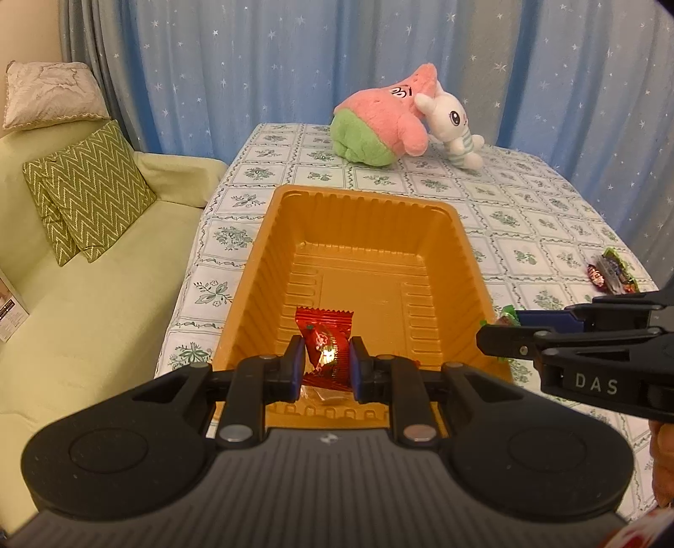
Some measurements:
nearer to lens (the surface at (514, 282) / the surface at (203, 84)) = surface at (514, 282)
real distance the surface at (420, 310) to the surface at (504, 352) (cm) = 17.4
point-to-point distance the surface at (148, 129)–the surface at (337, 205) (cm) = 111.5
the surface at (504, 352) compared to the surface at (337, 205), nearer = surface at (504, 352)
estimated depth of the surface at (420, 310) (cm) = 32.1
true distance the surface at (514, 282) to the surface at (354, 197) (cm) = 23.5
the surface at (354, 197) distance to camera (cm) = 35.6
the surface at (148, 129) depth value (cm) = 103.8
